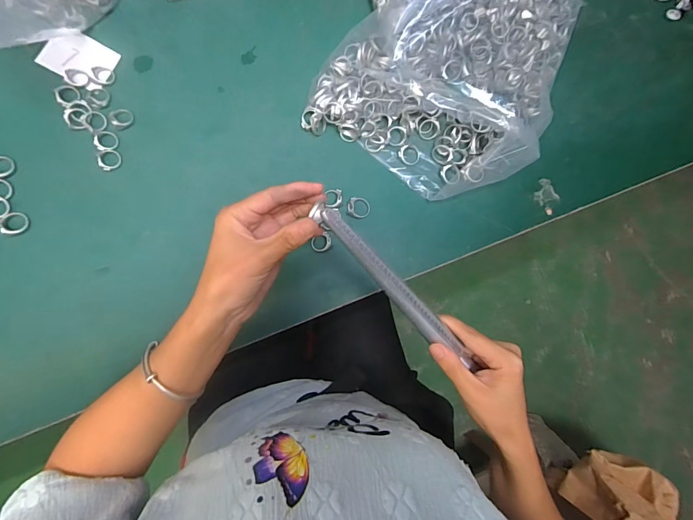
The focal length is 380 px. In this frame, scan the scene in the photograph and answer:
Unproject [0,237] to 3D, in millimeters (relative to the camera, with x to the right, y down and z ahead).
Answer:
(-360, -24, 394)

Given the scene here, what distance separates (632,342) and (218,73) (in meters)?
1.512

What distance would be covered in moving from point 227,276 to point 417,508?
0.653 feet

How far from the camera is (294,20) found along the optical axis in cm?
47.1

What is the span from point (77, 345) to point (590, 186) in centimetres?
64.3

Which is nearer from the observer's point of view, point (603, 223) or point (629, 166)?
point (629, 166)

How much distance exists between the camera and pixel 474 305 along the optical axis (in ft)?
3.788

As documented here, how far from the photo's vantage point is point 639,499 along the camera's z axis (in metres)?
0.823

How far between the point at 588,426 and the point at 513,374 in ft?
4.046

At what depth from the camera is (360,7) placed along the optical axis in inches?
18.81

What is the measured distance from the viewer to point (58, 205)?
0.410 m

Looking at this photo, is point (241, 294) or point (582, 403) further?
point (582, 403)

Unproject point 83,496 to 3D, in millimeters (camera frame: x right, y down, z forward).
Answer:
(-196, 177, 283)

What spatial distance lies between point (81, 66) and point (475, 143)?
470 mm

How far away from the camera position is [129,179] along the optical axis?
16.61 inches

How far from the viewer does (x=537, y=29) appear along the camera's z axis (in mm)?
469

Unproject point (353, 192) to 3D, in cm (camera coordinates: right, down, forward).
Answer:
(0.9, -8.1, 45.4)

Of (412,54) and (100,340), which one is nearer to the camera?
(100,340)

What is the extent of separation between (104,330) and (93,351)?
24 mm

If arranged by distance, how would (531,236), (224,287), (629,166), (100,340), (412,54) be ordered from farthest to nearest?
(531,236) > (629,166) > (412,54) > (100,340) > (224,287)

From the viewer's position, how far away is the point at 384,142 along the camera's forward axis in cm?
45.6

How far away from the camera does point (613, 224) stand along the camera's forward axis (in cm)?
138.6

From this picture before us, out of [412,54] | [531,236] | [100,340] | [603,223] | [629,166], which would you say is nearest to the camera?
[100,340]
